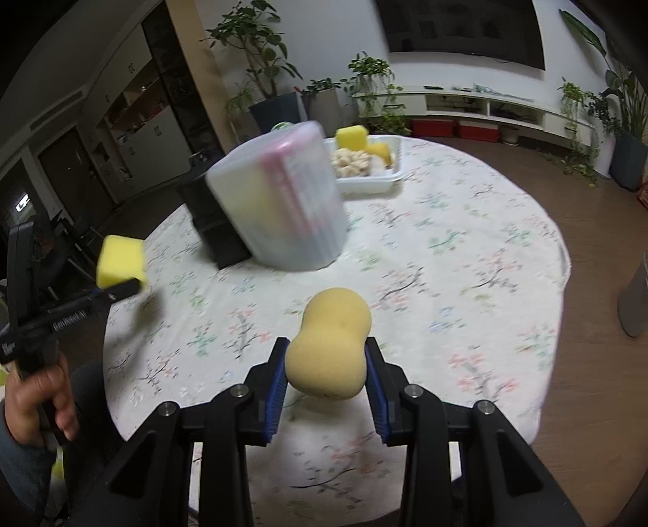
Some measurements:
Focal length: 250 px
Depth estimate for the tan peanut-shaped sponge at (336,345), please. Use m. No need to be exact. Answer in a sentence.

The camera's distance to the tan peanut-shaped sponge at (336,345) comes out to 0.10 m.

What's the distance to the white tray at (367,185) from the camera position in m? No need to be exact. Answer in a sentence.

In this image, the depth of the white tray at (367,185) is roughly 0.30 m.

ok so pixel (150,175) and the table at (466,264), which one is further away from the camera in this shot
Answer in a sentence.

In terms of distance to the camera, between pixel (150,175) and the table at (466,264) the larger belongs to pixel (150,175).

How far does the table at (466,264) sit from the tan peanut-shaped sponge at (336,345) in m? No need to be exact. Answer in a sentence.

The direct distance between the tan peanut-shaped sponge at (336,345) and the table at (466,264) works out to 0.17 m.

